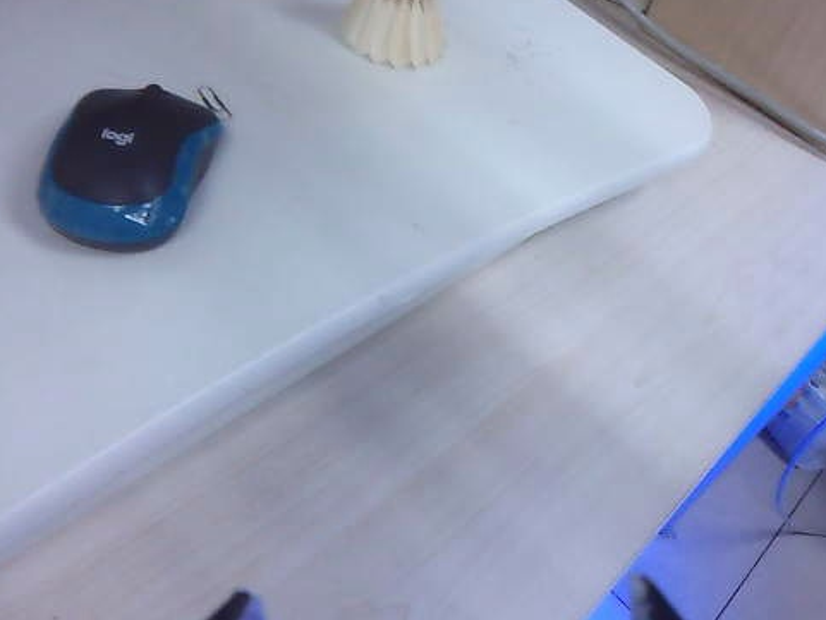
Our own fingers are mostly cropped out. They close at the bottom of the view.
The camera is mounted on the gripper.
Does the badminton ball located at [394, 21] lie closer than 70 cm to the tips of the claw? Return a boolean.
True
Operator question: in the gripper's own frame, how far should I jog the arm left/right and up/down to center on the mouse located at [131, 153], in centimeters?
14.6 cm to the left, 2.2 cm down
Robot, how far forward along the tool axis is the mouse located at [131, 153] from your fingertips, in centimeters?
23.0 cm
